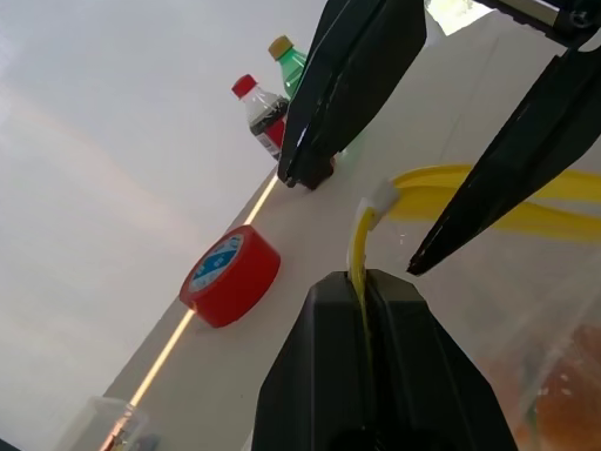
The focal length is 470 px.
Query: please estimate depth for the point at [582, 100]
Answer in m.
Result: 0.09
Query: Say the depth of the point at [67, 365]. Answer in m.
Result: 0.78
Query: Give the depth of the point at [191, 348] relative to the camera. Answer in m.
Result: 0.54
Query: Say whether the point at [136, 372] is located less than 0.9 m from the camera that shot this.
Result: Yep
